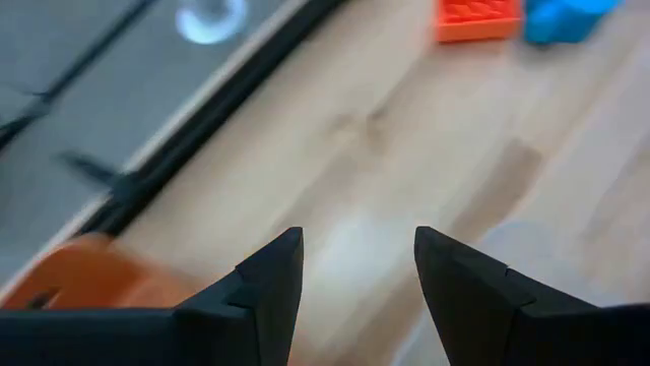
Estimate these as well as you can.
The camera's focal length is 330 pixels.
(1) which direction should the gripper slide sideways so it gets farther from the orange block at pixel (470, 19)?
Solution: Left.
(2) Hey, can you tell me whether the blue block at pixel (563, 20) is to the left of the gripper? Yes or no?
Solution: No.
